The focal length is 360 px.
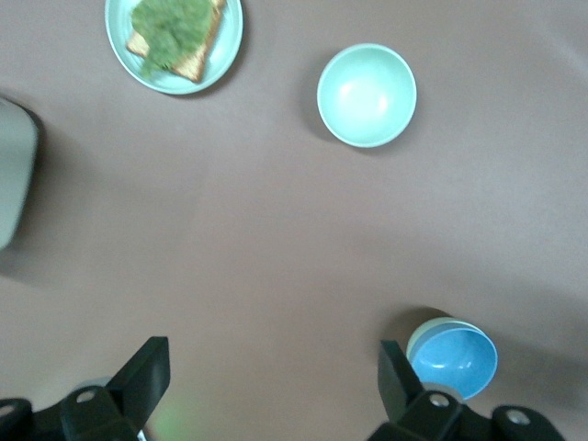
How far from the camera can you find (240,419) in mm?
653

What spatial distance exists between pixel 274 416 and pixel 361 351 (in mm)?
205

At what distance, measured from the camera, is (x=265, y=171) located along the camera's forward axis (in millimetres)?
567

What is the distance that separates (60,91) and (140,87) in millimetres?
130

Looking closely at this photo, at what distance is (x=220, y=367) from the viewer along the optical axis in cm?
63.5

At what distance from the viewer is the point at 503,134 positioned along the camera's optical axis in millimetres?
542

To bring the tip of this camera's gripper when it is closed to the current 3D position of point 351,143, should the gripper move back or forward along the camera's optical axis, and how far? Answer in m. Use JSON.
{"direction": "forward", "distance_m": 0.335}

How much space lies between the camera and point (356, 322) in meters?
0.608

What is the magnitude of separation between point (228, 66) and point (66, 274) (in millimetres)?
447

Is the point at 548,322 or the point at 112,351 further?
the point at 112,351

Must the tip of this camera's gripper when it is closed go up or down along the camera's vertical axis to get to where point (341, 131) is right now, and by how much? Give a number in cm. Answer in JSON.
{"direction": "up", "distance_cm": 19.6}

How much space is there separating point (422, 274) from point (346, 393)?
0.835 feet

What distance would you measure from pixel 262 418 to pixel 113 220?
44.2 cm

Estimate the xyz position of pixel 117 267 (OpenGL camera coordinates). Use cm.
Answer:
(-30.8, -7.4, -60.8)

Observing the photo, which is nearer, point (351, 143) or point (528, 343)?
point (351, 143)

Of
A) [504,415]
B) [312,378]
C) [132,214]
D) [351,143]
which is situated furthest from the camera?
[312,378]

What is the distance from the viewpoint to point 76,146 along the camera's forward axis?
1.877 feet

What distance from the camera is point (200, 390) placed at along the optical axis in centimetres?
64.5

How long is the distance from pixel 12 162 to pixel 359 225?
535 mm

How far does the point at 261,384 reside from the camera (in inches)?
25.11

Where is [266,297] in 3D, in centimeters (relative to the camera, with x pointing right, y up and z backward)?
(-5.1, -12.4, -60.7)

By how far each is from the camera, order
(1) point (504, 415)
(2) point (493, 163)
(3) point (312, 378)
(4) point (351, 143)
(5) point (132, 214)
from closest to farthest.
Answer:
(1) point (504, 415), (4) point (351, 143), (2) point (493, 163), (5) point (132, 214), (3) point (312, 378)

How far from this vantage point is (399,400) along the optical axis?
0.118 meters

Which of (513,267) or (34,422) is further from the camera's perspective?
(513,267)

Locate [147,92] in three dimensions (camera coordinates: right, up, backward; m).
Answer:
(-0.233, 0.206, -0.552)

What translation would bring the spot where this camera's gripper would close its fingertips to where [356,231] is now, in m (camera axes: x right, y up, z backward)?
(0.108, 0.050, -0.415)

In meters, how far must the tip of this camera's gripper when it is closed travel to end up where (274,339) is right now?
0.478
